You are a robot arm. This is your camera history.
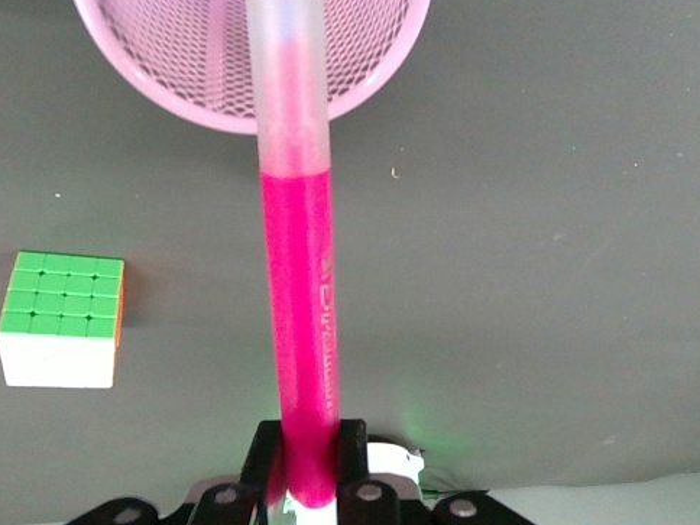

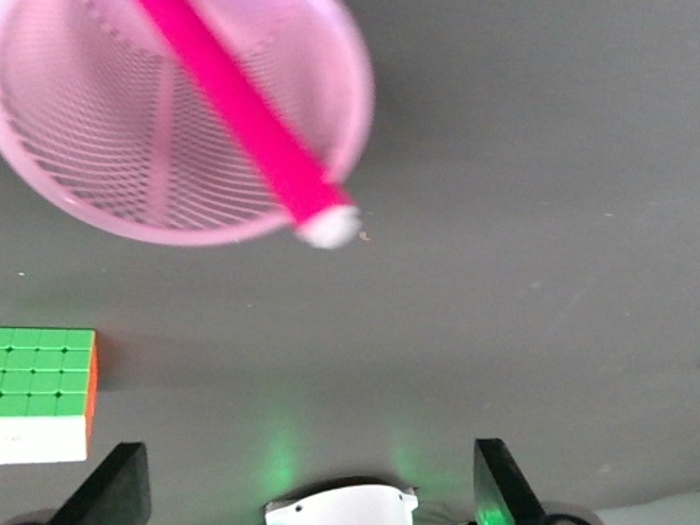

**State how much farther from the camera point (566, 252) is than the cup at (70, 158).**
About 21.2 centimeters further away.

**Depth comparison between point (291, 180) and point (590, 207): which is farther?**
Point (590, 207), by depth.

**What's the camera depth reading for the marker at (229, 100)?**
I'd estimate 13.6 centimeters.

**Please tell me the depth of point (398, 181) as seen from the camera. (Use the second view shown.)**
Looks like 29.3 centimeters.

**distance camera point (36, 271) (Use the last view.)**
Around 29.6 centimeters.

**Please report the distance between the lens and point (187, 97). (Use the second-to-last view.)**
16.2 centimeters, roughly.

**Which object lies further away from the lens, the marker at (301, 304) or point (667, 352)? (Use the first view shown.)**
Point (667, 352) is the farther one.

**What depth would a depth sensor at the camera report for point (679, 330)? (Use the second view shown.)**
Looks like 48.1 centimeters.

